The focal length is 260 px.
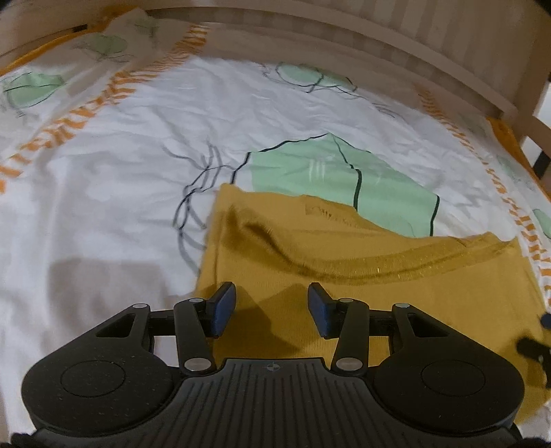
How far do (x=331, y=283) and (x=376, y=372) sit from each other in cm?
11.5

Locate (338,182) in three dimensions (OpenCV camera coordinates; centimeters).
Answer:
(6.8, -5.1, 26.0)

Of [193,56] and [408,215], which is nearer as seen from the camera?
[408,215]

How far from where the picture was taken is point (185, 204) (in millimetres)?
205

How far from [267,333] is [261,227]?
0.07 m

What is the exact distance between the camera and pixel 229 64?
54.9 cm

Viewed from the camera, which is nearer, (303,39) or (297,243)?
(297,243)

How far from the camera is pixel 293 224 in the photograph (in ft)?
0.70

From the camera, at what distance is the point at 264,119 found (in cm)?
35.1

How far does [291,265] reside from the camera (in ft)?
0.56

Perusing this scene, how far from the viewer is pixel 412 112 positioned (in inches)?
21.59

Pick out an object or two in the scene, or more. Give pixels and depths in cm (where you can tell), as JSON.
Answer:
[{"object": "mustard-yellow garment", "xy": [379, 293], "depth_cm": 17.1}, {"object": "bed sheet", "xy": [121, 172], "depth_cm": 21.6}, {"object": "post", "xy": [530, 114]}]

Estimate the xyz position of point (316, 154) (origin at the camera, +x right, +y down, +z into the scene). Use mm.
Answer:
(55, -96, 311)

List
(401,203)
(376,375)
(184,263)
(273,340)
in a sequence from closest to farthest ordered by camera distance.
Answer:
(376,375) < (273,340) < (184,263) < (401,203)

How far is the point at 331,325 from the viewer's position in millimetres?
102

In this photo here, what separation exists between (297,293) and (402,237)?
0.390 feet

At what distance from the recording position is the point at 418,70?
0.76m

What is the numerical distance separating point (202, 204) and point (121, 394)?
0.587 feet
